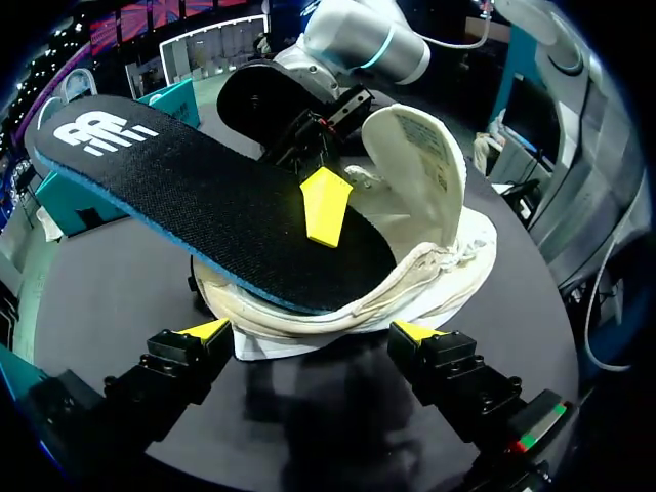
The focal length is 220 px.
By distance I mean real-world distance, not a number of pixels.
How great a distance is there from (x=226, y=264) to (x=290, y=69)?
226mm

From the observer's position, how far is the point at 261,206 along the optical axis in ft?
0.315

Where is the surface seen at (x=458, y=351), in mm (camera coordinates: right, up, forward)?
(53, -40, 64)

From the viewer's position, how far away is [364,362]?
0.158 meters

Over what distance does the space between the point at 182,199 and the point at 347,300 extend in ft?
0.297

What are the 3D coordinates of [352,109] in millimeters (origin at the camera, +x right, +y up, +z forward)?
(23, 101, 137)

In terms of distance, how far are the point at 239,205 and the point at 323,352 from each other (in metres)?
0.135

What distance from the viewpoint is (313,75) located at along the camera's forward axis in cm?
18.6

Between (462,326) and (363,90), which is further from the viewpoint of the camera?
(462,326)

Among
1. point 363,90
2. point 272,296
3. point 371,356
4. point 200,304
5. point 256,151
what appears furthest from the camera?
point 256,151

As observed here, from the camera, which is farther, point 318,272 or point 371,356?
point 371,356

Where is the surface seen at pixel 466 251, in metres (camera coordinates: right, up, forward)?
(0.117, -0.005, 0.145)

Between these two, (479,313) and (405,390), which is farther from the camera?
(479,313)

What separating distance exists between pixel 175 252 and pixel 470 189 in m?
0.459

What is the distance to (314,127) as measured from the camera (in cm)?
14.1

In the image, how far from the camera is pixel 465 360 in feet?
0.202

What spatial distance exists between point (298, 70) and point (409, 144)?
0.174 meters

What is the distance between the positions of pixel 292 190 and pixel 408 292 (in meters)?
0.086

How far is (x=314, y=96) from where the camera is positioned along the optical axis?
5.58 inches

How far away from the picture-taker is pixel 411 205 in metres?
0.145

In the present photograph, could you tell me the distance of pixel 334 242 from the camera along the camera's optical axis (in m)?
0.115

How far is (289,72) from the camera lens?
132mm

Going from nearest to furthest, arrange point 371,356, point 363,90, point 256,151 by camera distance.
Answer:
point 363,90 < point 371,356 < point 256,151
